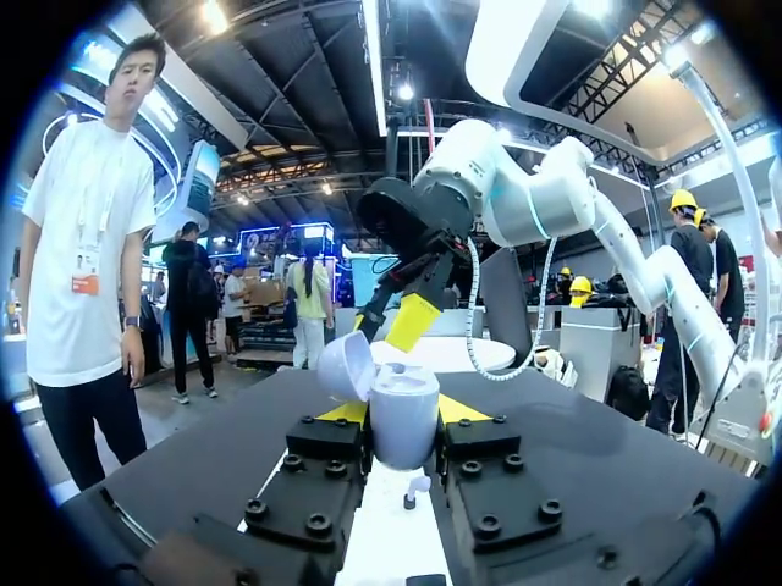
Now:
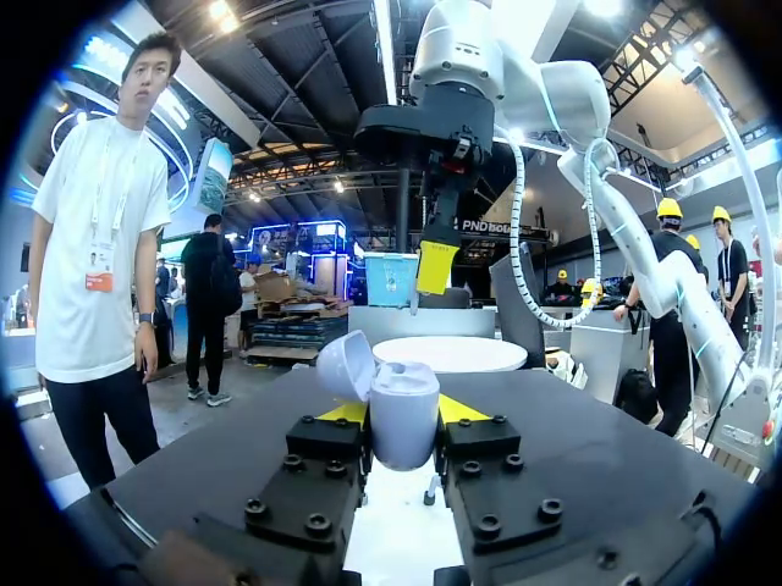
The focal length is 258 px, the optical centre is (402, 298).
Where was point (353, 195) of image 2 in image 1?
[341, 197]
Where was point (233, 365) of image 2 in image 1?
[223, 369]
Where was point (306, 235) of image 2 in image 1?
[294, 237]
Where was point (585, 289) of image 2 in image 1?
[574, 288]
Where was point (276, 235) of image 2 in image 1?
[264, 237]
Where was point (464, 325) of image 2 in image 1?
[452, 325]
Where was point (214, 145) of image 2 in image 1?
[202, 148]
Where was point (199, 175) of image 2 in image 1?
[187, 178]
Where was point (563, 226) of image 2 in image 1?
hidden
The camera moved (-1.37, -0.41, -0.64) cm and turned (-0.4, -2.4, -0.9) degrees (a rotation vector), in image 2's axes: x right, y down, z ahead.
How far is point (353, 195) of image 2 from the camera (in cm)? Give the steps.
Same point in image 1: (341, 197)
Lens distortion: too large to triangulate
Estimated depth ≈ 617.2 cm
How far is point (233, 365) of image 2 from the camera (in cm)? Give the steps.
Same point in image 1: (223, 369)
Lens distortion: too large to triangulate
Estimated depth ≈ 269.5 cm
